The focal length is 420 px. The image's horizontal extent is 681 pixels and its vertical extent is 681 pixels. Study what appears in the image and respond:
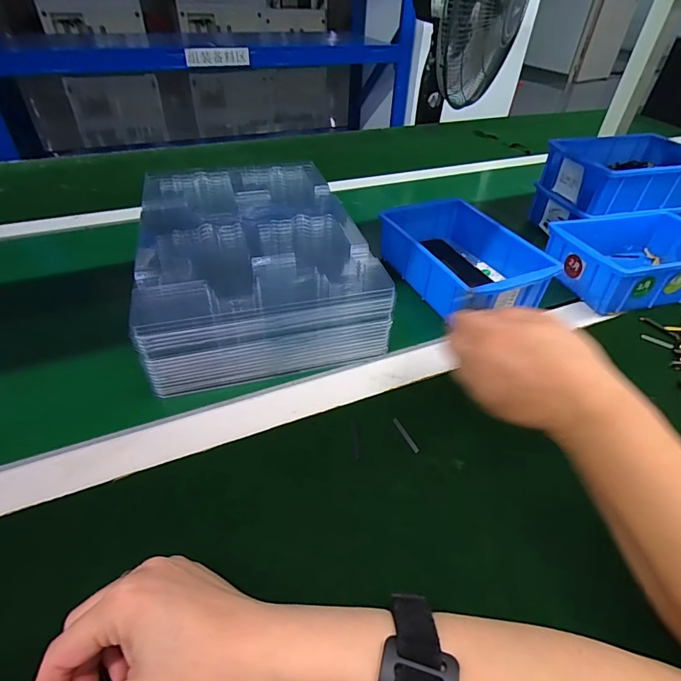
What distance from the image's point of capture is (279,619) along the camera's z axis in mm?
207

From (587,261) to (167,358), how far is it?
470 mm

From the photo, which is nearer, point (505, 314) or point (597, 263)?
point (505, 314)

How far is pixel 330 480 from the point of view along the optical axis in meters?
0.325

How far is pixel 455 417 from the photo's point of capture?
0.364 m

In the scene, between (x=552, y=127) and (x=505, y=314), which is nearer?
(x=505, y=314)

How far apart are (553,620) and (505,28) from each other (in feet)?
3.912

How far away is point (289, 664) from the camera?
19.3 centimetres

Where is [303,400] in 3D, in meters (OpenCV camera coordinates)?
(-0.033, 0.055, 0.377)

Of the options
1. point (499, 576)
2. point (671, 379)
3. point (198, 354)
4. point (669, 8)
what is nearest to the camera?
point (499, 576)

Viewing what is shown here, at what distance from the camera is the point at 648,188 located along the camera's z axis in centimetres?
55.0

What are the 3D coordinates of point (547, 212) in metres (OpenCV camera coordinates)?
(0.315, -0.195, 0.631)

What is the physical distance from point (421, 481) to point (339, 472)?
0.212ft

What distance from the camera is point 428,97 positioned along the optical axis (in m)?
1.144

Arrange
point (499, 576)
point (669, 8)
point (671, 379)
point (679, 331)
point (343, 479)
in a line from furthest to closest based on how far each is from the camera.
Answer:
point (669, 8) > point (679, 331) > point (671, 379) > point (343, 479) > point (499, 576)

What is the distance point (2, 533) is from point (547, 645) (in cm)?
32.9

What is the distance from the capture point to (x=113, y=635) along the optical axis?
0.200 m

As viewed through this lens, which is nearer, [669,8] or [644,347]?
[644,347]

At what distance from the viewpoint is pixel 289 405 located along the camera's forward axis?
371 millimetres

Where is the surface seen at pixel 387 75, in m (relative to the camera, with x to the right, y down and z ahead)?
(0.245, -1.369, 2.145)

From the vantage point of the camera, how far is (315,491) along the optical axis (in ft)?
1.039

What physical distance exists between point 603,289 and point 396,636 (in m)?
0.436

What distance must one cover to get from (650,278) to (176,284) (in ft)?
1.666
